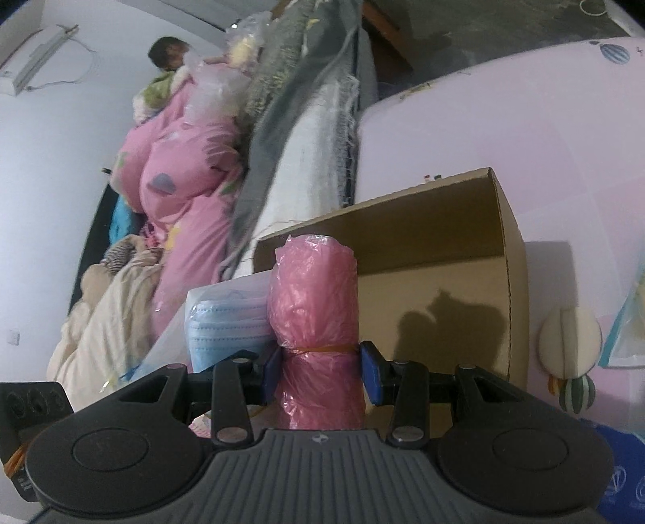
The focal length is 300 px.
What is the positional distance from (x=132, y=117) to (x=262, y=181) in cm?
248.3

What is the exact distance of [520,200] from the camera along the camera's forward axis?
0.21 meters

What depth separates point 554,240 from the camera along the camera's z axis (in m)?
0.18

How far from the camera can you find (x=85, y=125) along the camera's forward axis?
1632mm

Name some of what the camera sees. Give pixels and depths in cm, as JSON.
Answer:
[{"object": "mask pack", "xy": [226, 323], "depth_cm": 13.7}]

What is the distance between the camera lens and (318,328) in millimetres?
125

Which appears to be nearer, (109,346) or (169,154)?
(109,346)

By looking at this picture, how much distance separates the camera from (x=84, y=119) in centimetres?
161.7

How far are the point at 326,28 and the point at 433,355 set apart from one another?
0.64m

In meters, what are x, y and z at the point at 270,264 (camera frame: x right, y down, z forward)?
(-0.046, -0.010, 0.274)

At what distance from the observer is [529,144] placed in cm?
21.1

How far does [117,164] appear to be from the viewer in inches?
26.64

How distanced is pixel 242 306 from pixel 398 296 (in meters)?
0.18

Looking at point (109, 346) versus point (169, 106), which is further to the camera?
point (169, 106)

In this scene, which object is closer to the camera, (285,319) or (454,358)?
(285,319)

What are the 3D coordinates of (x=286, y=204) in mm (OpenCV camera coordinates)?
(-42, -86, 356)

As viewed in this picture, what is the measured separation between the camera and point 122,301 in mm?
393

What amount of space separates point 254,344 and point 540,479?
4.81 inches
